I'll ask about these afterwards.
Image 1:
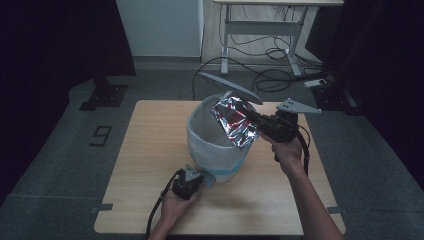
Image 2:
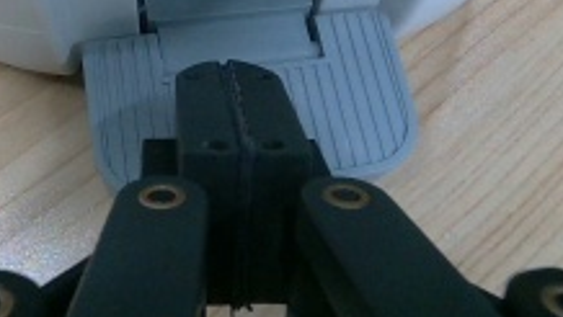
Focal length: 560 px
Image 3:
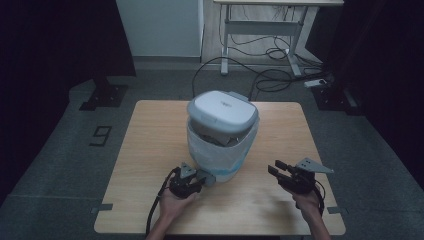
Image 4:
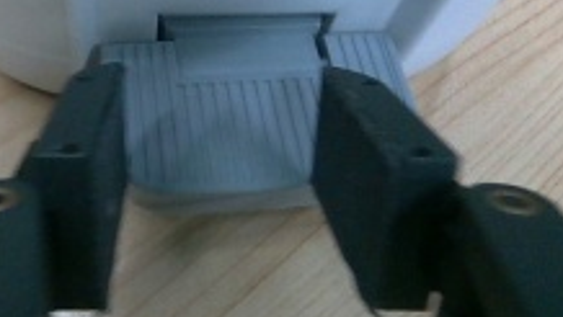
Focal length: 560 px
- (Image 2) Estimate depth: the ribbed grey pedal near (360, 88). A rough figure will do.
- Maybe 11 cm.
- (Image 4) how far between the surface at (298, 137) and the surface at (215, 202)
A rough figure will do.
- Around 2 cm.
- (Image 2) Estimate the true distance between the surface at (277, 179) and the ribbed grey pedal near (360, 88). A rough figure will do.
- approx 4 cm
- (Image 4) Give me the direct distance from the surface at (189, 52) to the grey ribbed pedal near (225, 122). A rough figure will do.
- It comes to 2 cm.
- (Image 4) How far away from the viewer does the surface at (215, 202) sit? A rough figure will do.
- Estimated at 10 cm.
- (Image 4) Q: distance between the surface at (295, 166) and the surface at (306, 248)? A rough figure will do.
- I get 4 cm.
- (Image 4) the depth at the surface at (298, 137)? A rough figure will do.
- Maybe 11 cm.
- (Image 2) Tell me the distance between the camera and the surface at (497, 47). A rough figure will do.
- 15 cm or so.
